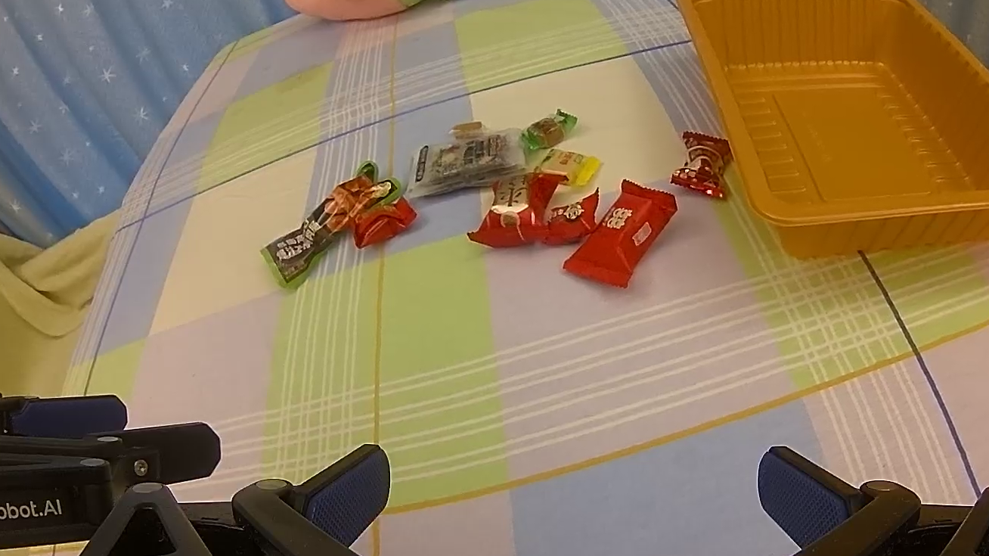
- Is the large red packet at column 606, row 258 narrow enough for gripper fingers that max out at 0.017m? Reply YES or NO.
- NO
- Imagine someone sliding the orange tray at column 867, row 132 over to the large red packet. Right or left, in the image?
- Left
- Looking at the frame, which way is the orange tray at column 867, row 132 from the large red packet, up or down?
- Up
